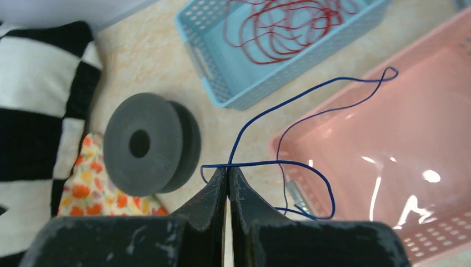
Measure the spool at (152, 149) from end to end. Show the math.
Physical size ≈ 18.7 cm
Edges: (152, 93), (152, 193)
Size in the image = 193 - 93 = 100 px
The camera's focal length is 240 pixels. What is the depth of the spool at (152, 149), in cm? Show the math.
Distance from the camera = focal length · physical size / size in the image = 240 · 18.7 / 100 = 44.9 cm
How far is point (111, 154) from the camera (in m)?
0.484
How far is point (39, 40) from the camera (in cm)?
51.2
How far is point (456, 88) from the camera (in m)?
0.324
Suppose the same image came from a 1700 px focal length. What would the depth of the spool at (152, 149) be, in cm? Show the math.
Distance from the camera = focal length · physical size / size in the image = 1700 · 18.7 / 100 = 317.9 cm
